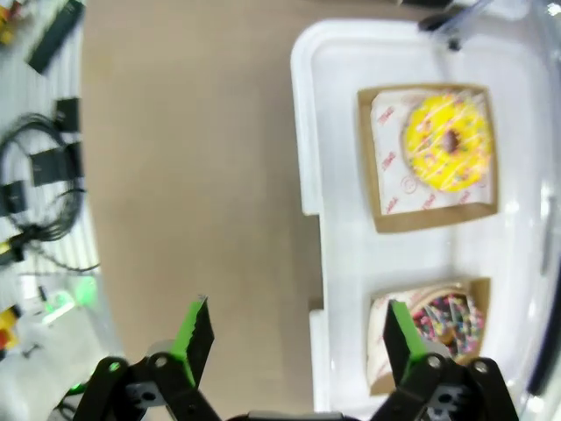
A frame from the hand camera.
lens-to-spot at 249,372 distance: 0.346 m.
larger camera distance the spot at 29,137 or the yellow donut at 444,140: The spot at 29,137.
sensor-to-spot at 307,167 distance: 0.275 m.
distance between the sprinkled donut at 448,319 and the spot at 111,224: 0.375 m.
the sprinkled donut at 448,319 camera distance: 0.284 m.
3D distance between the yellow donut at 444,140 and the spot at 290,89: 0.155 m.
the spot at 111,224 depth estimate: 0.318 m.
